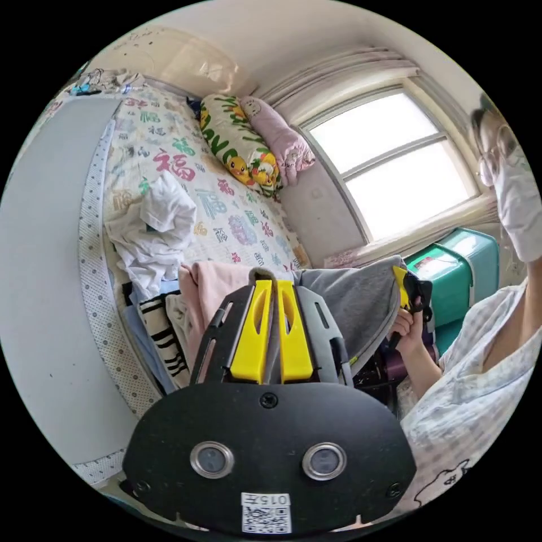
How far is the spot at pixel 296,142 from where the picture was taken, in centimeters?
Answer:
86.0 cm
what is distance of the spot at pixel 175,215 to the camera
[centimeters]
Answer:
31.9 cm
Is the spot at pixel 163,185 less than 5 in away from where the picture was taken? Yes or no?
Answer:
No
